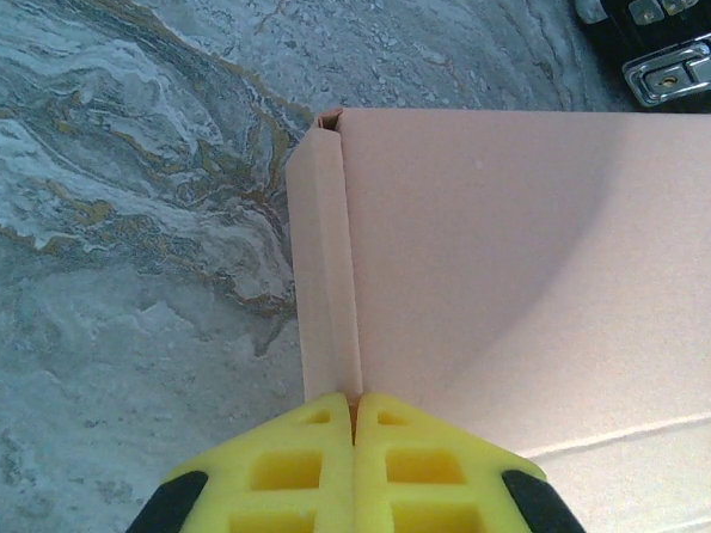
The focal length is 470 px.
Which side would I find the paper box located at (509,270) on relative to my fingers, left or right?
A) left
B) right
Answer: B)
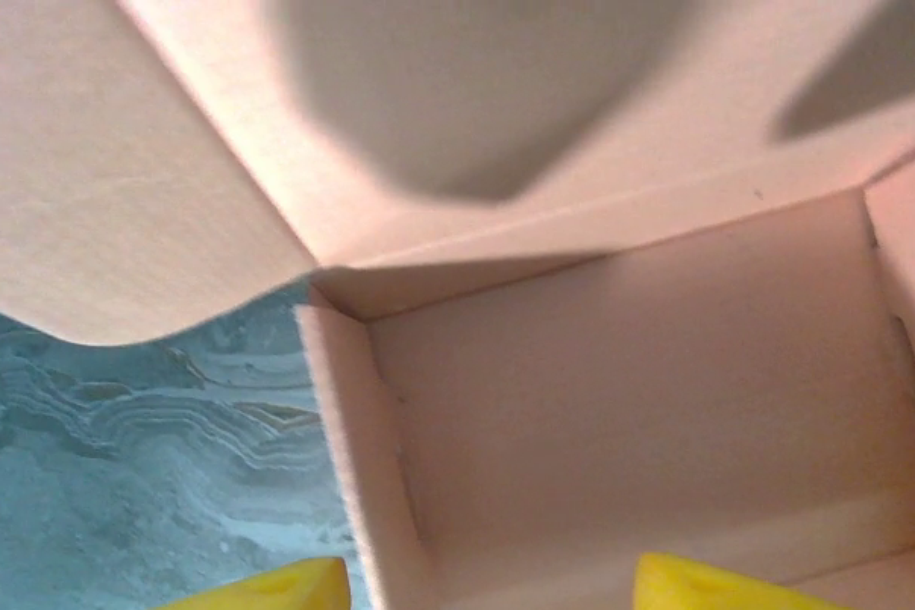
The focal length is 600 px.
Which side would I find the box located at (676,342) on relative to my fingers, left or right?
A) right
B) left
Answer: A)
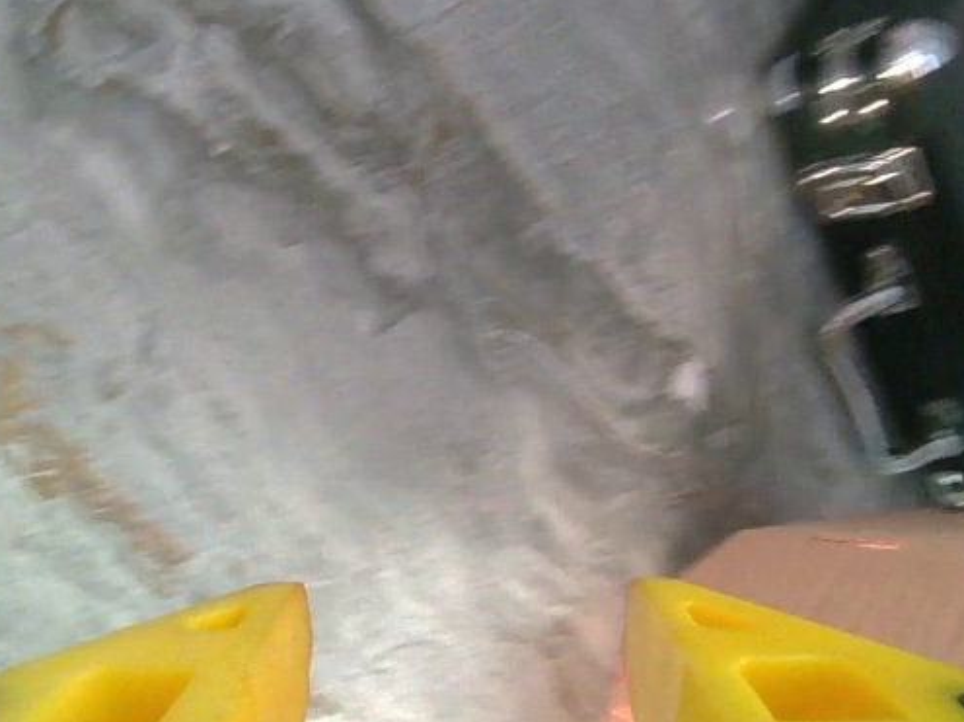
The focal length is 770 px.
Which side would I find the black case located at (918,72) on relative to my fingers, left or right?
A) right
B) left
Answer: A)
